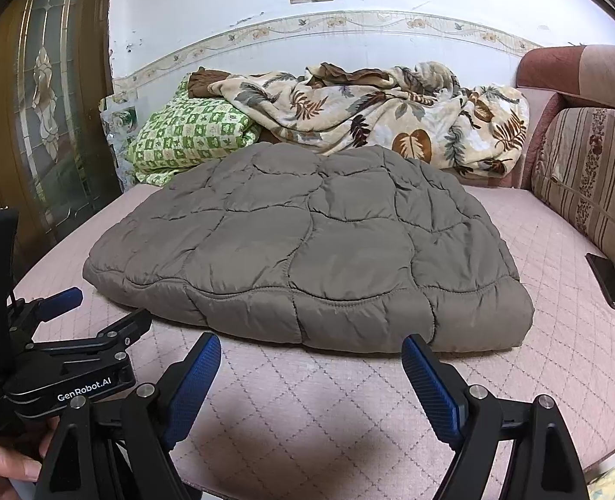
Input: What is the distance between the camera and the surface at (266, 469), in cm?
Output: 14 cm.
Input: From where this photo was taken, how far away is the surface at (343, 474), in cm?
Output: 14 cm.
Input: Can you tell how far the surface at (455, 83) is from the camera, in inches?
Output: 26 in.
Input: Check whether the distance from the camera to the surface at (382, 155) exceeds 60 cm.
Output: No.
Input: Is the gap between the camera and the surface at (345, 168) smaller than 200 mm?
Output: No.
